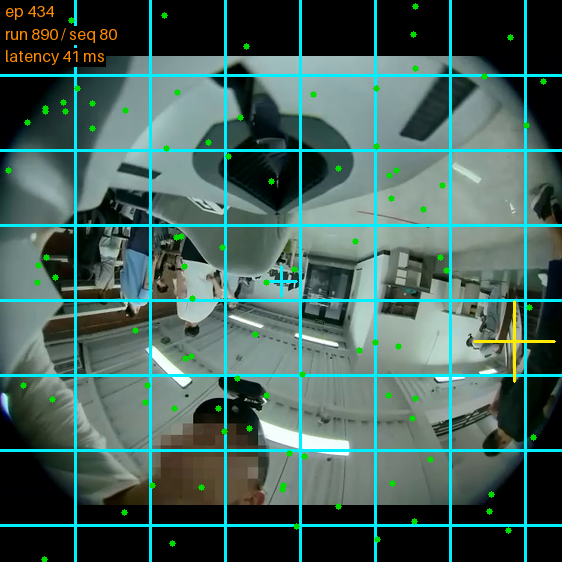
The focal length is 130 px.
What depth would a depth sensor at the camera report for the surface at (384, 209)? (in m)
1.04
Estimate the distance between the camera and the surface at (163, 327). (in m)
2.76
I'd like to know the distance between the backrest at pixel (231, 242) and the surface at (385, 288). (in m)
3.06
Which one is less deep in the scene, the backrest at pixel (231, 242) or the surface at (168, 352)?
backrest at pixel (231, 242)
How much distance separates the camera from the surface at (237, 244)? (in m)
0.40
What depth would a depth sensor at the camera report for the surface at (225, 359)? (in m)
2.64
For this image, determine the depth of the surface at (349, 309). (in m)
4.56
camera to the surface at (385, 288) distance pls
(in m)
2.35
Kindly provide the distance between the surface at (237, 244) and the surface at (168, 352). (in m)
3.49
